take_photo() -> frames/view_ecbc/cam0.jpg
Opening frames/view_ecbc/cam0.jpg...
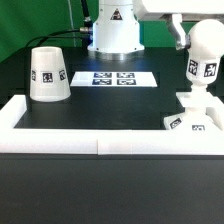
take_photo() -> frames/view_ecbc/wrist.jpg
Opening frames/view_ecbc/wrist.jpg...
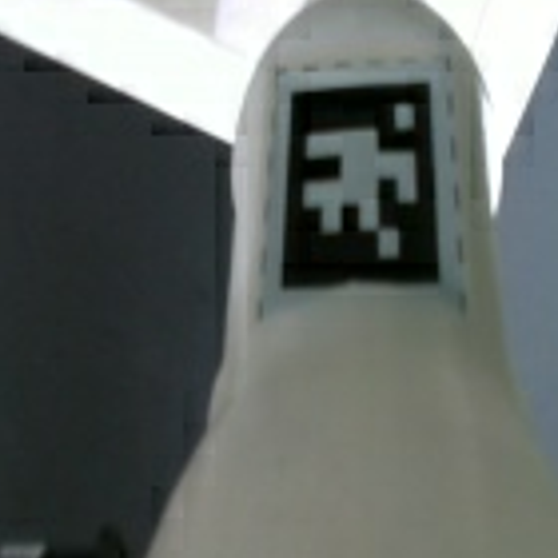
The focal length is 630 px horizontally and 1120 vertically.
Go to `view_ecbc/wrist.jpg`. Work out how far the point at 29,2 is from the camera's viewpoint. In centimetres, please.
18.6 cm
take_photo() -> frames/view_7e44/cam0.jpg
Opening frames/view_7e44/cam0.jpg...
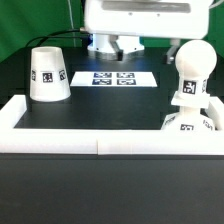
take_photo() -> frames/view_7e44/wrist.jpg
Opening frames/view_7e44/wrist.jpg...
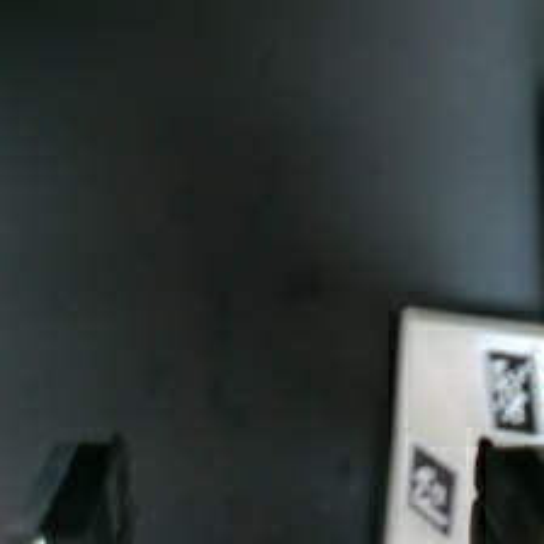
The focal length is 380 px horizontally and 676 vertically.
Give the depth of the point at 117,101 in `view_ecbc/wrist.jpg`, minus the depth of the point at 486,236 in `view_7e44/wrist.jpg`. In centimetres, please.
6.3 cm
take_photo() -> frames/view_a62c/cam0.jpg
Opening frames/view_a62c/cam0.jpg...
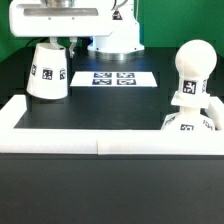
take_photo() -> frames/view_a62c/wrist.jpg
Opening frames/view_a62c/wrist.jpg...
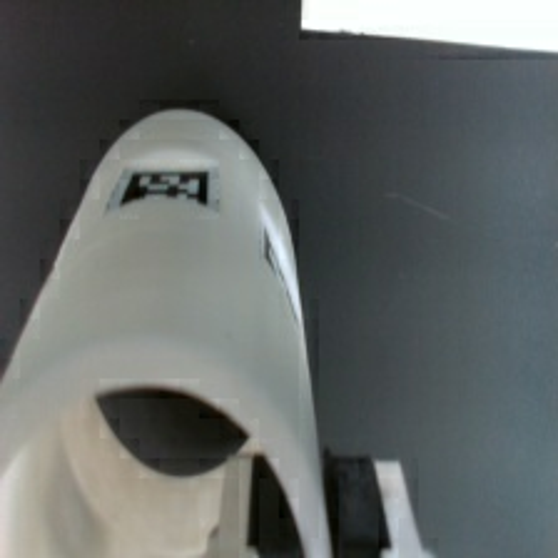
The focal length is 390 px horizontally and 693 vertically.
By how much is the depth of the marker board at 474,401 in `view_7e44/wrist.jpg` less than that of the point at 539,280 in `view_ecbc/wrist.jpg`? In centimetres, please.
9.0 cm
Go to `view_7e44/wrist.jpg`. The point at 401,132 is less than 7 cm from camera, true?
No
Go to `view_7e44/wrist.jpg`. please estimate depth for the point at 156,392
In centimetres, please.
19.2 cm
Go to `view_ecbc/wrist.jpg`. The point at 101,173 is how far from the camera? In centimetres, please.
25.4 cm
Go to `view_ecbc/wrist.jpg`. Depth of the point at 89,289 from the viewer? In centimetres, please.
28.3 cm
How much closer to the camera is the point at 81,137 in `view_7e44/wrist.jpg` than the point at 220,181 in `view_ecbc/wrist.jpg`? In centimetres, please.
7.6 cm
